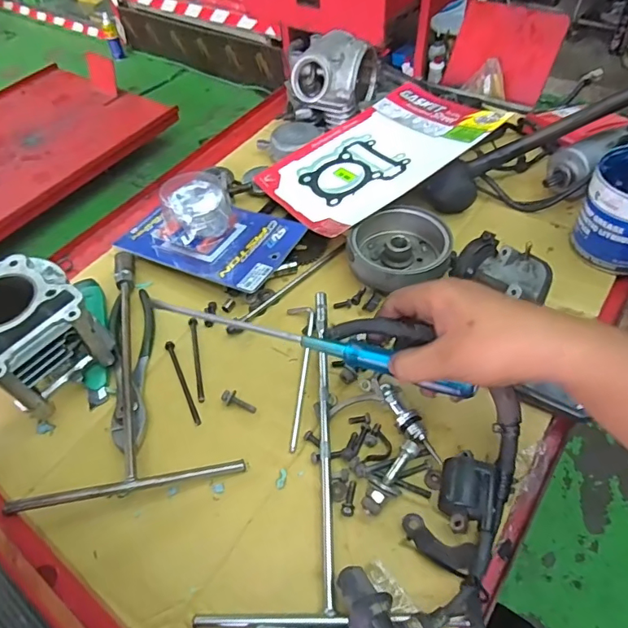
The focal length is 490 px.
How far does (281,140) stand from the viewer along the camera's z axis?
69.5cm

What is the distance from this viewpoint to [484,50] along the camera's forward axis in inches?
30.66

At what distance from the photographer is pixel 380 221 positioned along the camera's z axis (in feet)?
1.917

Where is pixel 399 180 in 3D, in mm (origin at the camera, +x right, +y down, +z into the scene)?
(99, -154, 589)

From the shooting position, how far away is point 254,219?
0.610 meters

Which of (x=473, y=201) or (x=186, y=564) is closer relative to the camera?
(x=186, y=564)

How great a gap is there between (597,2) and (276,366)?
2.467 meters

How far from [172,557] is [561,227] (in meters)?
0.551

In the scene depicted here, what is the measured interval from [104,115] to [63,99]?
266 millimetres

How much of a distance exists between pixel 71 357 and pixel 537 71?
76.1 centimetres

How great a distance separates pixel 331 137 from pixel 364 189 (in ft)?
0.409

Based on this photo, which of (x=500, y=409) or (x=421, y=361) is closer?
(x=421, y=361)

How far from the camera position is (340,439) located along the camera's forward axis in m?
0.423

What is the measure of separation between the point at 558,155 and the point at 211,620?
622 mm

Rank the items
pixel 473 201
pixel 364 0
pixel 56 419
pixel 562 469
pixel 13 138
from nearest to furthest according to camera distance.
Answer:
pixel 56 419 < pixel 473 201 < pixel 562 469 < pixel 364 0 < pixel 13 138

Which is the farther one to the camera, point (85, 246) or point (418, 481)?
point (85, 246)

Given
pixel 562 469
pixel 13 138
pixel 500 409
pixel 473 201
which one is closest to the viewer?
pixel 500 409

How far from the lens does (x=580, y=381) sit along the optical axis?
1.022 ft

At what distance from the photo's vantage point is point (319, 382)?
45.5 centimetres

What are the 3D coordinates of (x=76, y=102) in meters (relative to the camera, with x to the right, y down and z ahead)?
(-0.964, -0.843, 2.032)

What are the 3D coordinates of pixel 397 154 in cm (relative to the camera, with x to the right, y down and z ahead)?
(10.3, -19.5, 63.1)

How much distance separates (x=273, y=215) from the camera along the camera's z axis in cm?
61.7

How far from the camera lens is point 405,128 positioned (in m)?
0.667
